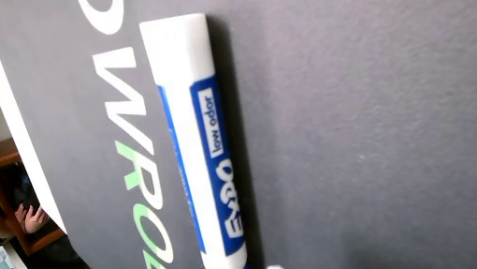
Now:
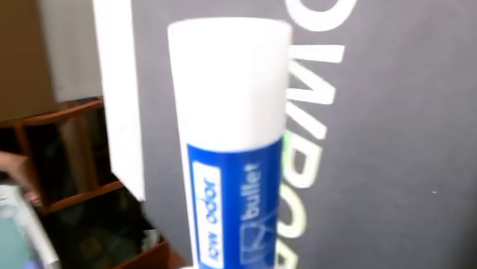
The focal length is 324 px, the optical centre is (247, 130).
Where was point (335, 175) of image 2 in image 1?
[174, 192]
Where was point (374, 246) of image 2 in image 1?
hidden
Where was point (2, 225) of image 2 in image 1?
out of view
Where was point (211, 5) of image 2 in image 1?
[37, 20]
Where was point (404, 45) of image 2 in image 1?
hidden
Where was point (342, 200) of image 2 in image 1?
[188, 218]
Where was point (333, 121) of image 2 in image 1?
[154, 133]
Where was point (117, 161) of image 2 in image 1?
[39, 196]
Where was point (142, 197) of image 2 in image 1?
[65, 230]
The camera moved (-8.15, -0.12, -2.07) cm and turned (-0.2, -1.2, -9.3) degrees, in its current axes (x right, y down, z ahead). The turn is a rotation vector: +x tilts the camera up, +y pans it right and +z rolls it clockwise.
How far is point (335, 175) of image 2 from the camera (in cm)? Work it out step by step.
In image 1: (174, 192)
Lens distortion: small
Corrected for the turn = (174, 192) rotated by (0.2, 1.2, 9.3) degrees = (172, 179)
Parallax in x = 172 - 335 = -163 px
Pixels from centre = 172 - 247 = -75 px
Depth = (focal length · move right - pixels from centre · move ahead) / parallax = (324 · (-8.15) - (-75) · (-2.07)) / (-163) = (-2640.6 - 155.25) / (-163) = -2795.85 / (-163) = 17.2 cm
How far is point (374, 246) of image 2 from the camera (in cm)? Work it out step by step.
In image 1: hidden, so can't triangulate
Depth ≈ 16.7 cm
